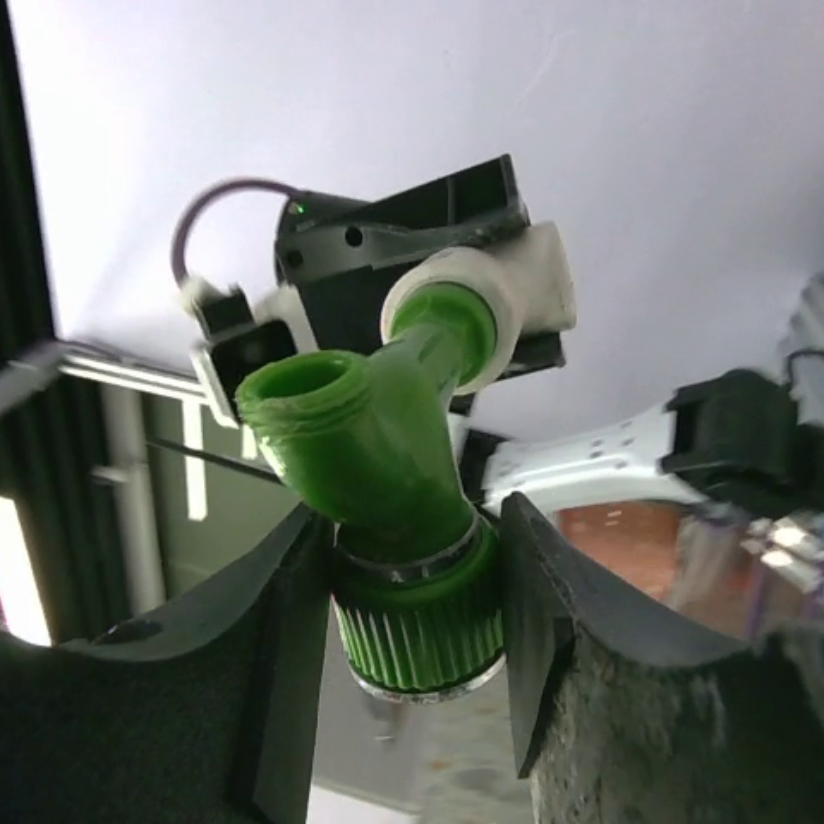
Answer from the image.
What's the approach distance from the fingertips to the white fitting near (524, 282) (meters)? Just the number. 0.078
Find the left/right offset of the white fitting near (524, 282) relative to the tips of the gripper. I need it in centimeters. right: 3.1
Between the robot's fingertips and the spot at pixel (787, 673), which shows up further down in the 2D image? the spot at pixel (787, 673)
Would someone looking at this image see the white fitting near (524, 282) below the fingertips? no
